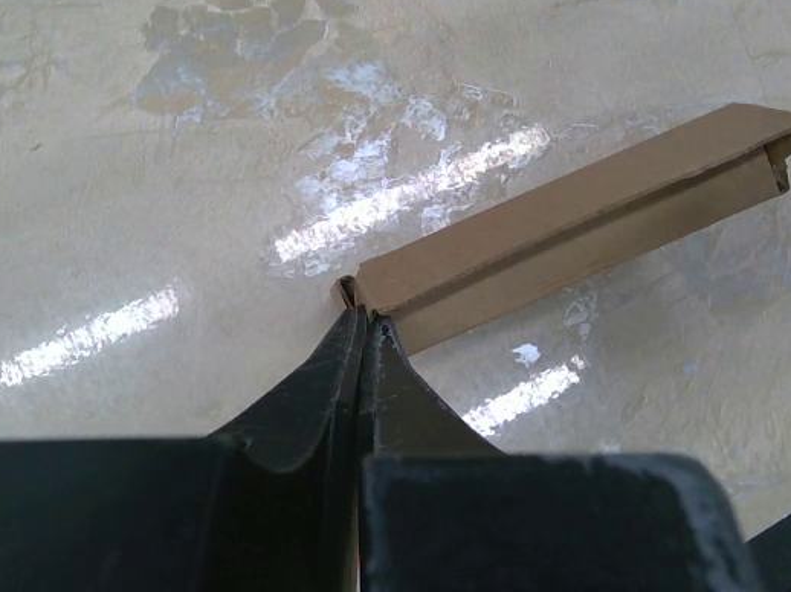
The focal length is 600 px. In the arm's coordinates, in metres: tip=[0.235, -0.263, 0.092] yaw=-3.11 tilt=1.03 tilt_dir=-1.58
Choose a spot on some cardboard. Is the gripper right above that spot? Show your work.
Cardboard: at (460, 278)
Where the gripper would land: (358, 333)
Gap right in the picture ≈ 0.022 m
Gap up in the picture ≈ 0.012 m
Picture right, in the arm's axes = (cos(yaw), sin(yaw)) = (cos(-3.11), sin(-3.11)) = (-1.000, -0.032)
Picture up, in the arm's axes = (-sin(yaw), cos(yaw)) = (0.032, -1.000)
Move = gap right * picture right + gap up * picture up = 0.022 * (-1.000, -0.032) + 0.012 * (0.032, -1.000) = (-0.022, -0.013) m
New position = tip + move = (0.235, -0.263) + (-0.022, -0.013) = (0.213, -0.276) m
Length of the move = sqrt((-0.022)^2 + (-0.013)^2) = 0.026 m
Lined up (within 0.02 m)? 0.026 >= 0.02, so no
